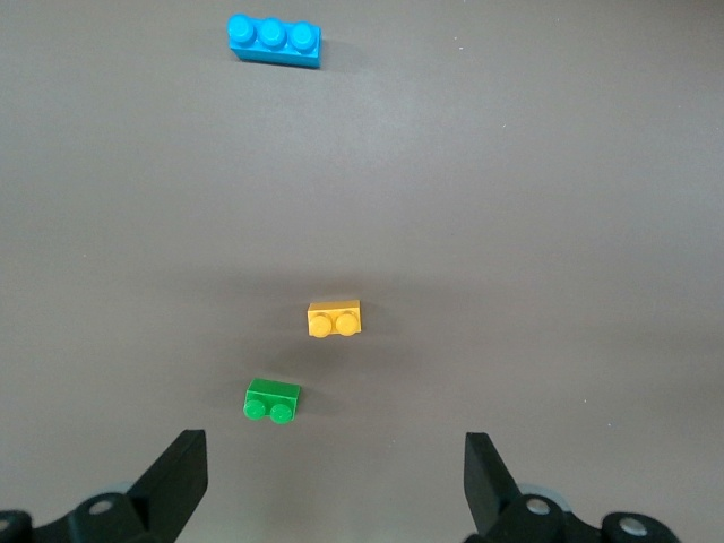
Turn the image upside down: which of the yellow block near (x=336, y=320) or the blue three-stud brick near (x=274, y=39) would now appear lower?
the blue three-stud brick
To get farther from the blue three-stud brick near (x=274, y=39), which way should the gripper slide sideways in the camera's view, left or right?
right
